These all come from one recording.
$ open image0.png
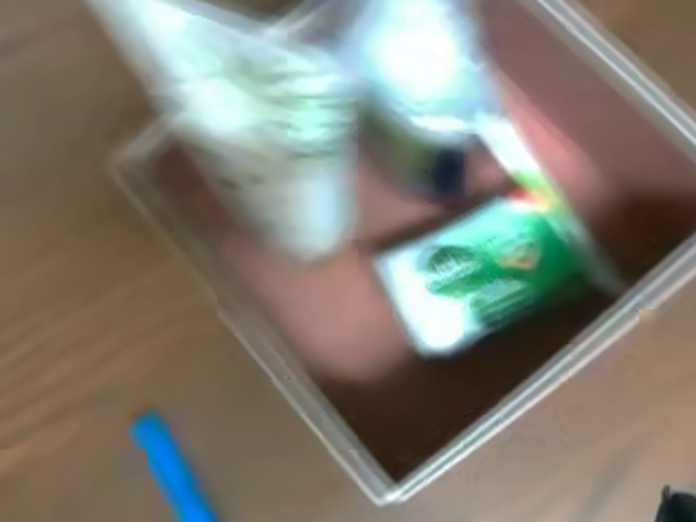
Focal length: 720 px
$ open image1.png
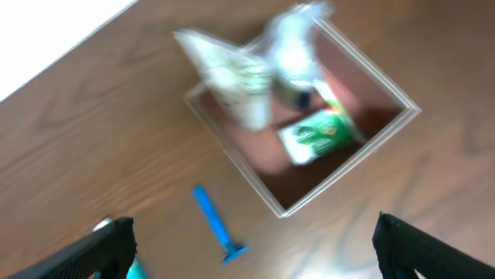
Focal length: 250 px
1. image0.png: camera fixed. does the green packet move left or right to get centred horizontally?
Left.
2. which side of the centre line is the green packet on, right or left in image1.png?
Right.
